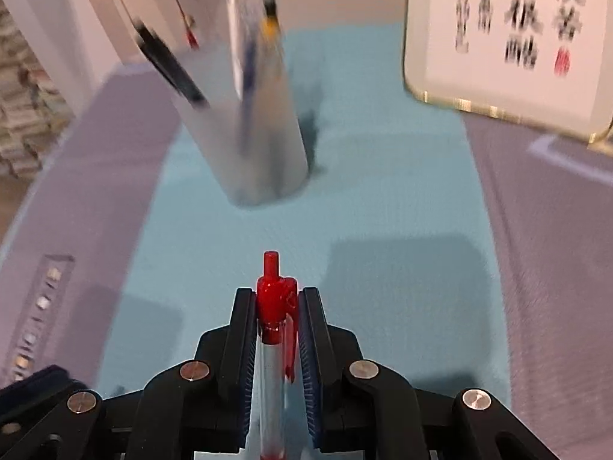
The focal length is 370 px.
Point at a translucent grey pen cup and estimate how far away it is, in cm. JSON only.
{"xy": [249, 143], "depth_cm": 21.7}
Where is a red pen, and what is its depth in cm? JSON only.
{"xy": [277, 295], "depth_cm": 11.7}
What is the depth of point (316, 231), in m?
0.24
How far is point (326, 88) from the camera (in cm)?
32.9
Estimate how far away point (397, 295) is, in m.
0.20
